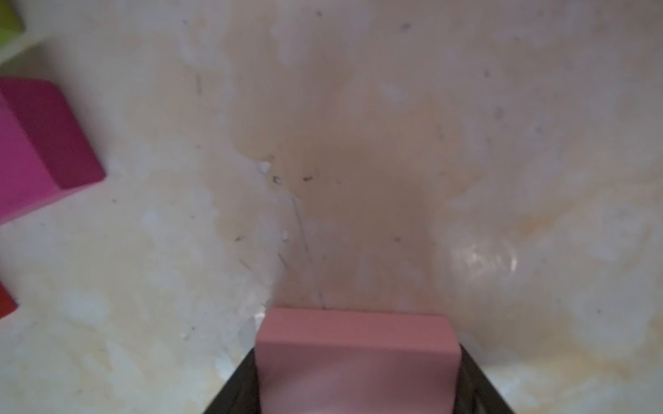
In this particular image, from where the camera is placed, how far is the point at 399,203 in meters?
0.084

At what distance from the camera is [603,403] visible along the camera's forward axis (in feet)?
0.312

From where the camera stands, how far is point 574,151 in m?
0.075

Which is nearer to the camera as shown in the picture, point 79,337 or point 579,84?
point 579,84

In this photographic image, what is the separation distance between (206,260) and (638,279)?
5.46 inches

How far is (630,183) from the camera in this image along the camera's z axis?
0.076 metres

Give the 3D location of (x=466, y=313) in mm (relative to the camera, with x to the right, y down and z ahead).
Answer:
(45, 33, 91)

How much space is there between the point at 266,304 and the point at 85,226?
65 mm

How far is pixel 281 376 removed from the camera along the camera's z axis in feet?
0.274

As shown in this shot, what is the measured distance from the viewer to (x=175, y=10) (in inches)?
3.03

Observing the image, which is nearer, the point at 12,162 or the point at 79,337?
the point at 12,162

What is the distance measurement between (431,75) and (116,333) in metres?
0.137

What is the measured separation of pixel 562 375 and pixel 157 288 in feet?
0.477

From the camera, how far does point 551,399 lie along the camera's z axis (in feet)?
0.317

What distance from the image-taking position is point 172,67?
81 millimetres

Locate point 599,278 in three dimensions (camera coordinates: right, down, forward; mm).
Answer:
(84, 21, 84)

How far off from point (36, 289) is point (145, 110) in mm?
79

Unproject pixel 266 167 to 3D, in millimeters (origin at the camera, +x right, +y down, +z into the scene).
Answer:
(-19, -11, 86)

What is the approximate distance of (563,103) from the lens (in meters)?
0.073

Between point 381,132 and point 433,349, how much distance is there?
6.0 centimetres
